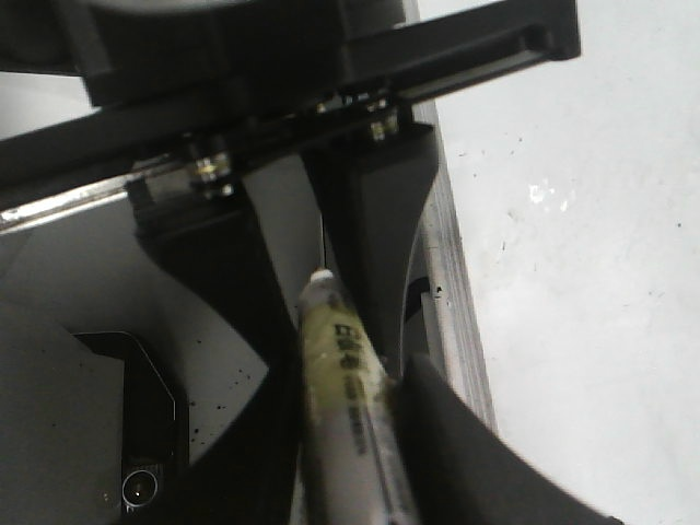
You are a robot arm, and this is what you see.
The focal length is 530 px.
Guess how far the spot at pixel (357, 389) is from the lens. In millimeters, please. Roughly is fine. Digits only.

90

Compare the depth of the spot at pixel (391, 290) and the spot at pixel (451, 458); which is closer to the camera?

spot at pixel (451, 458)

170 mm — is the spot at pixel (435, 210) closer than that to the camera? True or false?

False

Estimate the distance from the camera to the spot at pixel (601, 321). In millimeters, please. Roughly is fine. Digits only.

241

Can you estimate how far the spot at pixel (409, 398) is from the spot at pixel (255, 502) in millimeters? Roughly is fine. Digits only.

39

Estimate, in the real 3D scene, the distance from the spot at pixel (357, 389) to the spot at pixel (391, 290). In millimeters, please. Roughly is fine. Digits only.

48

Camera distance of the spot at pixel (409, 398) in millimeters? Roughly is fine. Digits only.

96

What's the z-distance of the spot at pixel (255, 502) from the camera in millimeters? Roughly is fine. Digits only.

64

